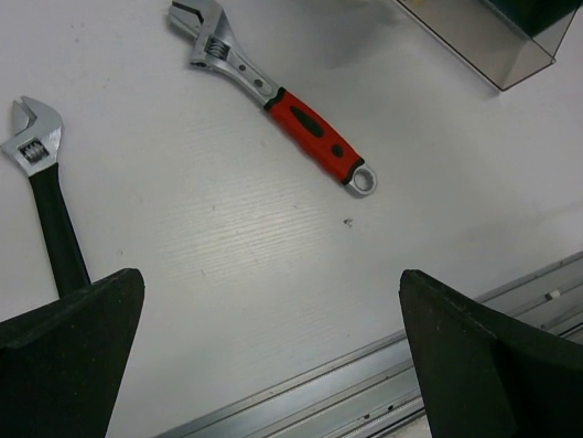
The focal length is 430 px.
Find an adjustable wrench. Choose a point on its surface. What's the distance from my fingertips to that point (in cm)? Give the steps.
Where the fingertips would meet: pixel (270, 278), depth ~ 14.9 cm
Adjustable wrench: pixel (197, 15), depth ~ 38.6 cm
Forward = object depth - fingertip depth = 38.6 - 14.9 = 23.7 cm
Right of the fingertips ~ -7.5 cm
Down from the fingertips ~ -21.0 cm
Distance = sqrt(forward**2 + right**2 + down**2) = sqrt(23.7**2 + (-7.5)**2 + (-21.0)**2) = 32.5 cm
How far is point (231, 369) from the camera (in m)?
0.357
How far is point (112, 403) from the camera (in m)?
0.128
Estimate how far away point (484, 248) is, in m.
0.458
